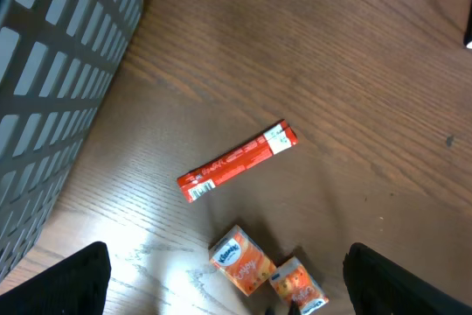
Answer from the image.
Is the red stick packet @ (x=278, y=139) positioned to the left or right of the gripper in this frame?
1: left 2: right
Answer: 2
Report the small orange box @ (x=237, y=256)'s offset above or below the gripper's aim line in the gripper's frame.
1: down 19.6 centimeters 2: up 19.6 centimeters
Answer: 1
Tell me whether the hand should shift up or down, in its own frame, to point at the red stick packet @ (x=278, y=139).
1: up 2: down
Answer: 2
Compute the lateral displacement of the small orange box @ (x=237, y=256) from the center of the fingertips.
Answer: right 1.6 centimeters
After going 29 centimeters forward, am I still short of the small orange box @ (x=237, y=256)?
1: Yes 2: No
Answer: 2
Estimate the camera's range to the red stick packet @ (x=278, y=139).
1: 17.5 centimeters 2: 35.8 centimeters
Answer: 2
